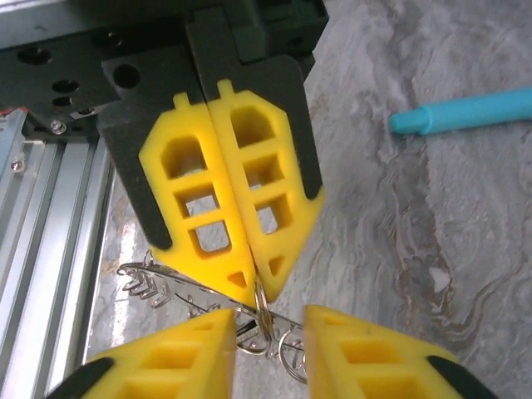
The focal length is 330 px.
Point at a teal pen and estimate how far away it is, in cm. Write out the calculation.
Pixel: (465, 112)
Opposite edges: (459, 99), (463, 128)
Size in the image = sqrt((463 - 459)^2 + (128 - 99)^2) = 29 px
Physical size: about 3.1 cm
Depth = focal length * physical size / size in the image = 330 * 3.1 / 29 = 35.3 cm
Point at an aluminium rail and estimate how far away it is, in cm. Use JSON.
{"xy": [41, 216], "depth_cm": 28.3}
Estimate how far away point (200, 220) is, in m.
0.089
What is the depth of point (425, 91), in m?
0.391
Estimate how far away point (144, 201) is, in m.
0.084
